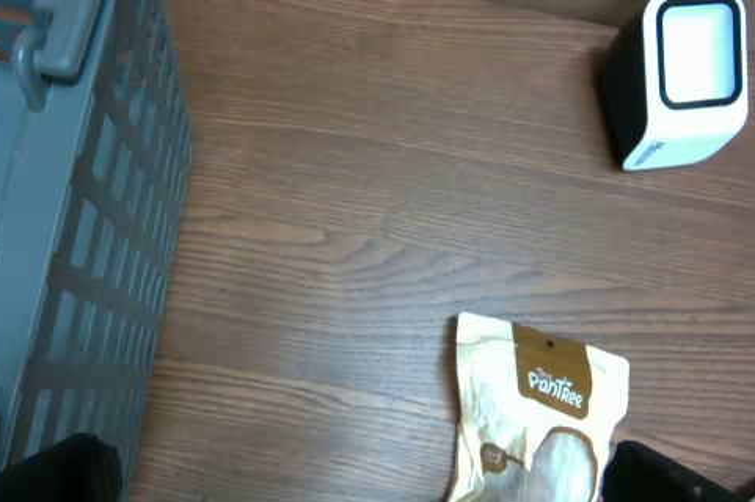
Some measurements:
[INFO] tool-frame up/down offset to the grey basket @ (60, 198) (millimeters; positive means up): 27
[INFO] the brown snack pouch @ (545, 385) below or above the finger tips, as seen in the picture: above
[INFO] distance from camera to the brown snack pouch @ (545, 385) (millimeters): 372
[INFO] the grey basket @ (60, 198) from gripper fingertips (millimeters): 125
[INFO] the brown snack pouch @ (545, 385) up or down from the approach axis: down
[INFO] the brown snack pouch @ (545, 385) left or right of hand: right
